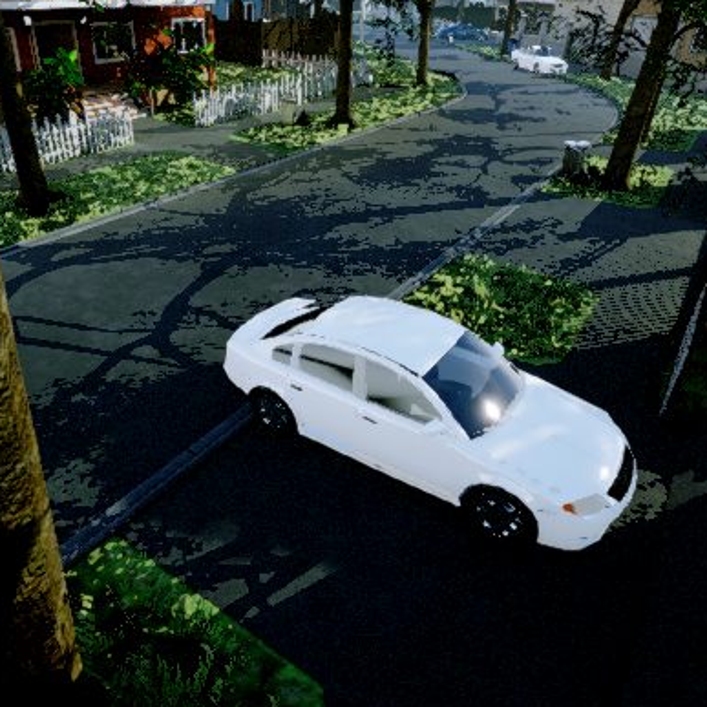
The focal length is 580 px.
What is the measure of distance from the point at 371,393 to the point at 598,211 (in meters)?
10.6

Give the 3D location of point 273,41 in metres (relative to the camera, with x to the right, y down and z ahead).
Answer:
(-4.47, -17.40, 30.82)

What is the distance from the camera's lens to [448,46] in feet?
156

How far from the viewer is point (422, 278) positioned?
10.9 metres

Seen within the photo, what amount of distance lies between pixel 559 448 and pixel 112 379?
18.5 ft

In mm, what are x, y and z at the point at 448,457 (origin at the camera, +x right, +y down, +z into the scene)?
(894, 973, 5819)

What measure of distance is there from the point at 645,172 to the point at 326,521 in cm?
1609

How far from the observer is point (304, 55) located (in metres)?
33.4

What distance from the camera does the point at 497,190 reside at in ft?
51.3

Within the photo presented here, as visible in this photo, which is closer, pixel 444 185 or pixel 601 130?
pixel 444 185

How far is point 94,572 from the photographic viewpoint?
5458 millimetres

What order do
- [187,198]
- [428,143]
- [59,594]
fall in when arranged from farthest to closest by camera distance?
[428,143] > [187,198] > [59,594]

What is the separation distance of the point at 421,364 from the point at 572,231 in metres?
8.79

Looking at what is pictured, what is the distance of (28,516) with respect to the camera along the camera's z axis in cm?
253

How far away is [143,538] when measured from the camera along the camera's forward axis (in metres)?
5.80

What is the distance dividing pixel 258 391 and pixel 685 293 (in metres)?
8.19

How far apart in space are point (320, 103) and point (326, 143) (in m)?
6.36

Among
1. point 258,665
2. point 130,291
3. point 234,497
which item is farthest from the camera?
point 130,291

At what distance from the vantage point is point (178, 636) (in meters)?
4.98

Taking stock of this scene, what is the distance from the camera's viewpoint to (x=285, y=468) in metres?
6.67

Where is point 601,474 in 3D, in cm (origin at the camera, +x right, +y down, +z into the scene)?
(225, 107, 565)

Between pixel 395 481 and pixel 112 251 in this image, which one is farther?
pixel 112 251

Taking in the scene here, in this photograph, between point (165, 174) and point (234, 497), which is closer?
point (234, 497)
